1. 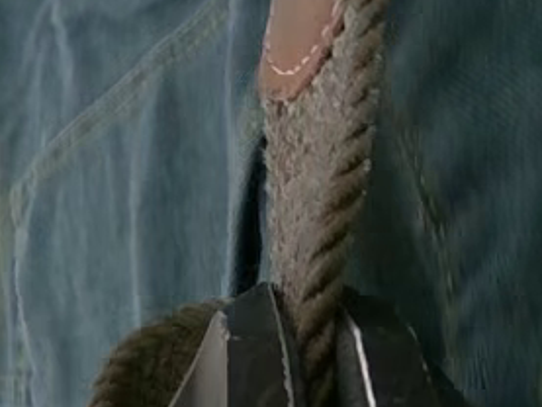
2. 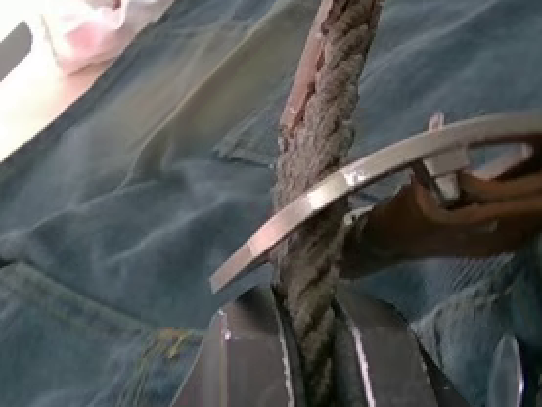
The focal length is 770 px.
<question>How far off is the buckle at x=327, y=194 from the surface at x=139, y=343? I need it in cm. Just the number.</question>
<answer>16.7</answer>
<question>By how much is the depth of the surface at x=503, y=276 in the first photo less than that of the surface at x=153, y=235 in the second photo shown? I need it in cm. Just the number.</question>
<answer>16.5</answer>
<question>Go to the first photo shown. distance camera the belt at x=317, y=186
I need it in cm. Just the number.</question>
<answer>9.0</answer>
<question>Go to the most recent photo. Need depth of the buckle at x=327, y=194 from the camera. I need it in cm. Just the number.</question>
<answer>8.5</answer>
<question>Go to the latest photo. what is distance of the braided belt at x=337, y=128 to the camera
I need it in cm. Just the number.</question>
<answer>9.5</answer>
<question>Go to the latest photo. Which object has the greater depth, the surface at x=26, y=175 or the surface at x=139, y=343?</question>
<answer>surface at x=26, y=175</answer>
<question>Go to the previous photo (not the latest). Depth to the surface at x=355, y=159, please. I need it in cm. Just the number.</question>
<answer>8.6</answer>
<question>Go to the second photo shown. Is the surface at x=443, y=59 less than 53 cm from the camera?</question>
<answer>Yes.</answer>
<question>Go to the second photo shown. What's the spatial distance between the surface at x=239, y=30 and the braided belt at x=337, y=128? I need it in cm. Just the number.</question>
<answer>32.2</answer>
